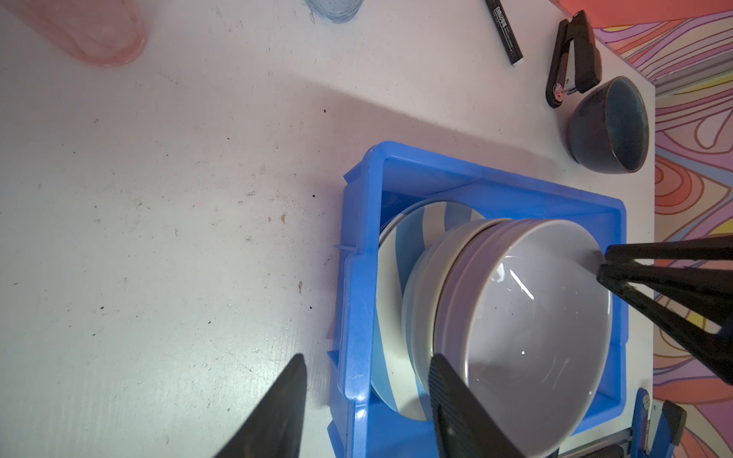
What distance is the surface at (221, 427) from the camera at in cm? Round it.

About 22 cm.

What's the spatial distance between the surface at (242, 155) and the surface at (221, 427) in cm? Round it.

About 22 cm.

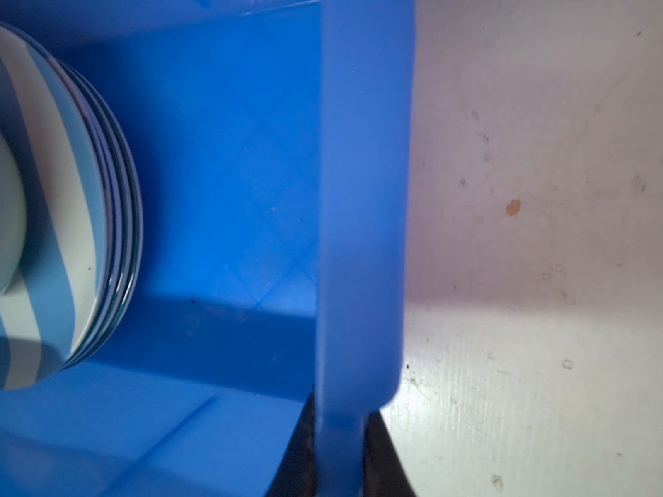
What distance is the surface at (199, 351) from the camera at in cm? Round it.

About 19 cm.

What's the spatial distance between the surface at (434, 343) and the surface at (385, 470) in cm? Round it.

About 10 cm.

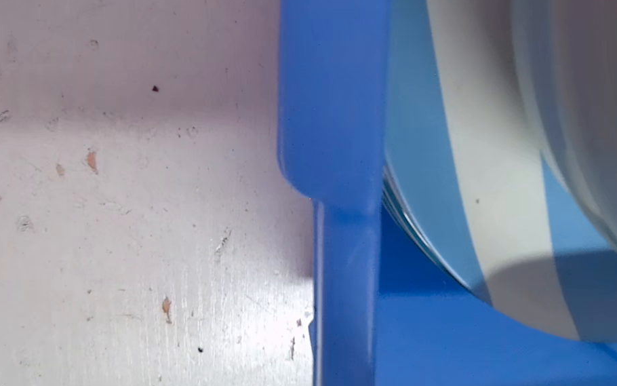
What distance is the surface at (253, 277) from the camera at in cm? Round it.

About 19 cm.

What's the spatial distance between the surface at (4, 214) and the surface at (239, 363) in cm? Round it.

About 11 cm.

